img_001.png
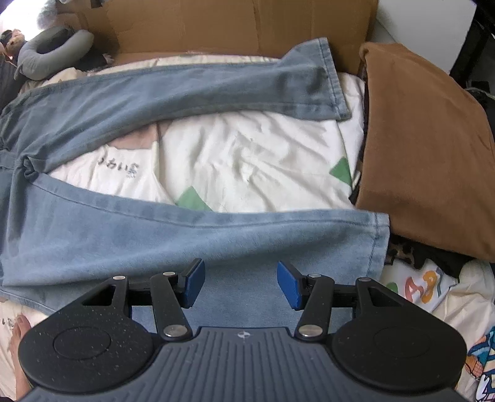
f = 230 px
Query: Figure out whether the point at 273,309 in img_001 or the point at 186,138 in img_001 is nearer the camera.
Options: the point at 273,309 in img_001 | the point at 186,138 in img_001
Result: the point at 273,309 in img_001
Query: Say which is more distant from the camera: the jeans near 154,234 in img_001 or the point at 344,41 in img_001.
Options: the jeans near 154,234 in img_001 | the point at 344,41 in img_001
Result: the point at 344,41 in img_001
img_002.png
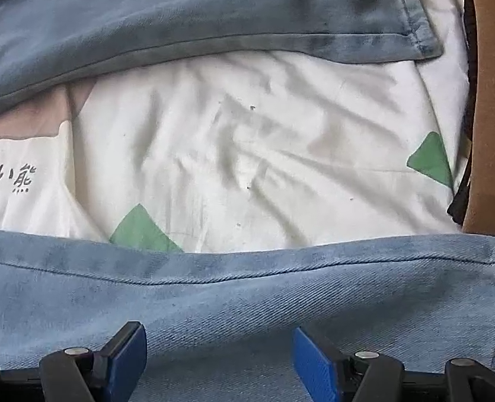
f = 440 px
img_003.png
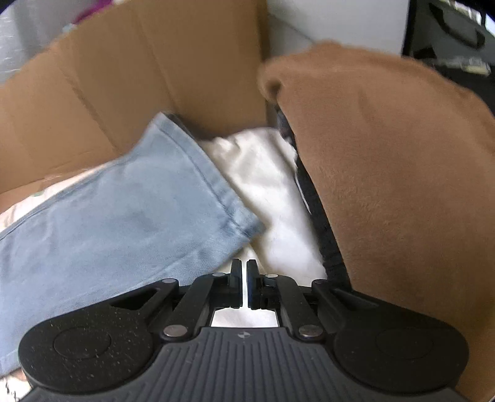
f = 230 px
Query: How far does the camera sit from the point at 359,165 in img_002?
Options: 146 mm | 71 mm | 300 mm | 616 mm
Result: 300 mm
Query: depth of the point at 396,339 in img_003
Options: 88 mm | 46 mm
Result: 46 mm
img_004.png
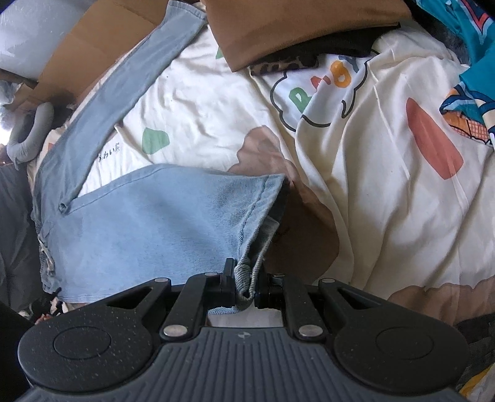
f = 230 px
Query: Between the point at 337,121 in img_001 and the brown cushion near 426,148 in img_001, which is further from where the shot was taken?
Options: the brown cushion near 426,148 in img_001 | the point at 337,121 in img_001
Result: the point at 337,121 in img_001
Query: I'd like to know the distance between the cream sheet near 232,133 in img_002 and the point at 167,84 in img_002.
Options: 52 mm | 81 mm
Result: 81 mm
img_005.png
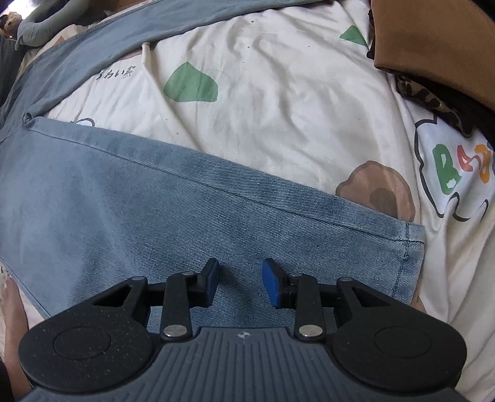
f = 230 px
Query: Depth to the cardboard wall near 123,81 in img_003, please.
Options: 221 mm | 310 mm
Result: 221 mm
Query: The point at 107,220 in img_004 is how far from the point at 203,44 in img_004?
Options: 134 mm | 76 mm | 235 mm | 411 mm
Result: 411 mm
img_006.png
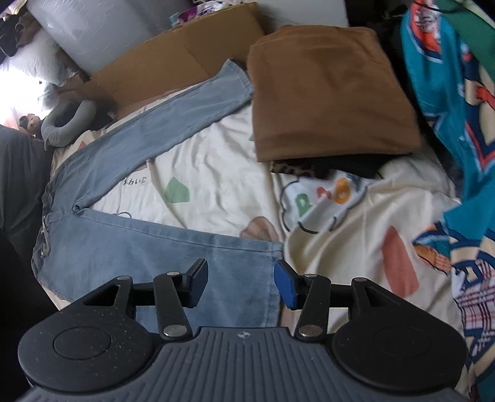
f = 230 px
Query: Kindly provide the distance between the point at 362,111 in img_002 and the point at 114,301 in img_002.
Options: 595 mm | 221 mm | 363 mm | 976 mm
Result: 221 mm
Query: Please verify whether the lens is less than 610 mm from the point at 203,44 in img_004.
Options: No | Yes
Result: Yes
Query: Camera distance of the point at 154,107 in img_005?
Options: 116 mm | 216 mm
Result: 216 mm
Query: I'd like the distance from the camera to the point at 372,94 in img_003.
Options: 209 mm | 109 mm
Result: 109 mm
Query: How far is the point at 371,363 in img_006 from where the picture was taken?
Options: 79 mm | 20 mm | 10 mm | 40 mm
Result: 40 mm
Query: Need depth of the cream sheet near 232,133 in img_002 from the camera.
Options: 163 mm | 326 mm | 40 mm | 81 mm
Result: 326 mm
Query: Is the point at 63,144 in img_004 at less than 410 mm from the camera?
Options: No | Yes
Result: No
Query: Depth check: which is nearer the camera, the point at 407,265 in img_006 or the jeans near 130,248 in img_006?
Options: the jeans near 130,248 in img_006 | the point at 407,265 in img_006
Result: the point at 407,265 in img_006
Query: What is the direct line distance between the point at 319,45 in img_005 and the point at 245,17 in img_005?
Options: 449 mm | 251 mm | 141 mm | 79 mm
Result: 141 mm
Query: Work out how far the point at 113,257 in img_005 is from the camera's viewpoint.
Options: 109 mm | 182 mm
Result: 182 mm
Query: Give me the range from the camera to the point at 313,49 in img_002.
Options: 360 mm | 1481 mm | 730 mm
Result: 360 mm
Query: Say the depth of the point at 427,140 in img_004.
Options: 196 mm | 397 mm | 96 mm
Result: 196 mm
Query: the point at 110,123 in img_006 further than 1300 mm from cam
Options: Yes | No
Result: No
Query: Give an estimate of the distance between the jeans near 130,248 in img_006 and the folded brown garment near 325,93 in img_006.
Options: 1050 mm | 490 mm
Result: 490 mm
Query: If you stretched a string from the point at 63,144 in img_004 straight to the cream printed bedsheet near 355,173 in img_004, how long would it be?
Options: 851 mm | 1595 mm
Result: 851 mm
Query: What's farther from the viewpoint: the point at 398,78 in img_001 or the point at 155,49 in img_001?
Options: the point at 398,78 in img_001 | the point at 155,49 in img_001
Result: the point at 155,49 in img_001
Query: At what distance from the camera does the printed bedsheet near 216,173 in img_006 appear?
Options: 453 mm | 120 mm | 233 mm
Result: 453 mm
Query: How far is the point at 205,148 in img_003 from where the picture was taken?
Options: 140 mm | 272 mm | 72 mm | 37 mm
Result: 272 mm
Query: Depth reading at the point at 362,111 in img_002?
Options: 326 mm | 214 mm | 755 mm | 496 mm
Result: 326 mm
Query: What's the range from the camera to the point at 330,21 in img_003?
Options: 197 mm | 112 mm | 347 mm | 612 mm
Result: 197 mm
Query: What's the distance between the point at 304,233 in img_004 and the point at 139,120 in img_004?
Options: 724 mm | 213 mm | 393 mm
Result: 393 mm
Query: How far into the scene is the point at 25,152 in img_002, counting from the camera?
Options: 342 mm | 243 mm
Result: 342 mm
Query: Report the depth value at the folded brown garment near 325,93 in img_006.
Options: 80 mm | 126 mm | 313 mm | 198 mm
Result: 313 mm
